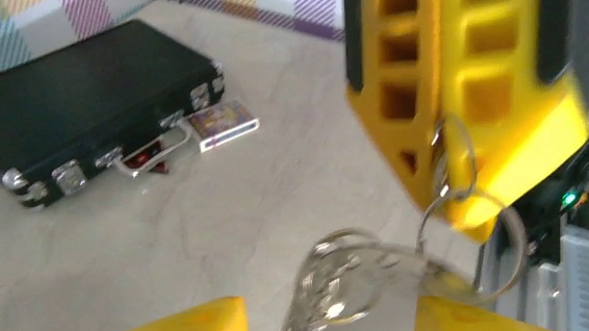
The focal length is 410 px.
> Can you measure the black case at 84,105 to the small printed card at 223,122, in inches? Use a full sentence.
Measured in 3D, the distance from the black case at 84,105 to the small printed card at 223,122 is 6.7 inches.
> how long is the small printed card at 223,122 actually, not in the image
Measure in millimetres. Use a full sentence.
The length of the small printed card at 223,122 is about 84 millimetres.
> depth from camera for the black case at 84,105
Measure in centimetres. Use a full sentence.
Looking through the camera, the black case at 84,105 is about 50.3 centimetres away.
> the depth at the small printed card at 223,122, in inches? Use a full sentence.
The small printed card at 223,122 lies at roughly 22.3 inches from the camera.
